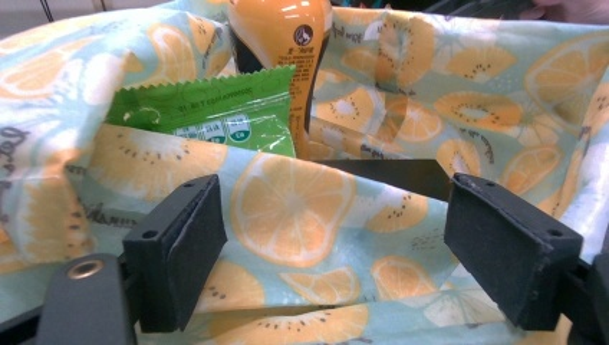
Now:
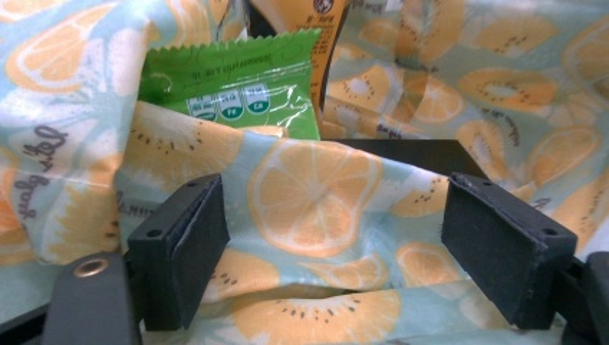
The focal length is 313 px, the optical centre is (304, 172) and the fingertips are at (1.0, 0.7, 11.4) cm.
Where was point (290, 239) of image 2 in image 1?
[270, 249]
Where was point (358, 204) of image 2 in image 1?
[334, 220]
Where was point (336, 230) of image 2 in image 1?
[312, 244]
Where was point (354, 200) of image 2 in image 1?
[330, 216]
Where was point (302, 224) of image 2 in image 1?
[280, 236]
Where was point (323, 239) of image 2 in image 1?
[300, 251]
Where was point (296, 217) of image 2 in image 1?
[275, 229]
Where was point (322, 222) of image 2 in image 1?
[299, 235]
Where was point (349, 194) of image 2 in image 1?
[325, 210]
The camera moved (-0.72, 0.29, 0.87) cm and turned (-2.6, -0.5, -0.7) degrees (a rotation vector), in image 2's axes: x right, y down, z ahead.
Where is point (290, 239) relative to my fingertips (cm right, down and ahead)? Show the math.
Same point in image 1: (270, 249)
Lens distortion: small
Corrected for the turn = (270, 249) rotated by (2.6, 0.5, 0.7) degrees = (272, 234)
Shift in x = 272 − 290 = -18 px
Pixels from centre = 272 − 304 = -32 px
Depth = (focal length × move right − pixels from centre × move ahead) / shift = (313 × (-0.72) − (-32) × 0.87) / (-18) = (-225.36 − (-27.84)) / (-18) = -197.52 / (-18) = 11.0 cm
Right of the camera = (x − centre x) × depth / focal length = (290 − 304) × 11.0 / 313 = -0.5 cm
Down from the camera = (y − centre y) × depth / focal length = (239 − 172) × 11.0 / 313 = 2.4 cm
From the fingertips = (right, down, depth) − fingertips = (-0.5, 2.4, 11.0) − (1.0, 0.7, 11.4) = (-1.5, 1.7, -0.4) cm
Is that point where the fingertips would close? maybe
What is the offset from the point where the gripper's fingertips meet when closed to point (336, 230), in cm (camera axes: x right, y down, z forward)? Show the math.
Same point in image 1: (312, 244)
Lens distortion: small
Corrected for the turn = (312, 244) rotated by (2.6, 0.5, 0.7) degrees = (314, 229)
Shift in x = 314 − 336 = -22 px
Pixels from centre = 314 − 304 = 10 px
Depth = (focal length × move right − pixels from centre × move ahead) / shift = (313 × (-0.72) − 10 × 0.87) / (-22) = (-225.36 − 8.7) / (-22) = -234.06 / (-22) = 10.6 cm
Right of the camera = (x − centre x) × depth / focal length = (336 − 304) × 10.6 / 313 = 1.1 cm
Down from the camera = (y − centre y) × depth / focal length = (230 − 172) × 10.6 / 313 = 2.0 cm
From the fingertips = (right, down, depth) − fingertips = (1.1, 2.0, 10.6) − (1.0, 0.7, 11.4) = (0.1, 1.3, -0.8) cm
Is that point where the fingertips would close? yes
